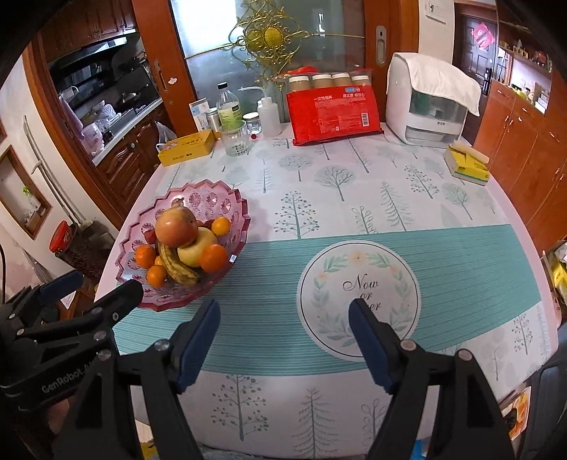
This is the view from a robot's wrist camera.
[INFO] estimated depth of point (184,359): 0.069m
[INFO] estimated depth of point (317,357): 0.269m
[INFO] estimated depth of point (318,300): 0.319m
[INFO] estimated depth of point (434,280): 0.306m
[INFO] estimated depth of point (231,142): 0.543m
